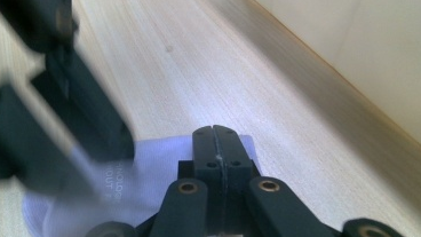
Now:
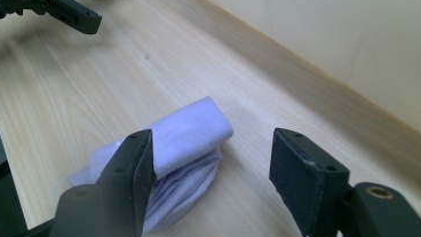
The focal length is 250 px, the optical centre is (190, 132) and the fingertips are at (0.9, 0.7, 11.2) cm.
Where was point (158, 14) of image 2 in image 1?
[191, 2]
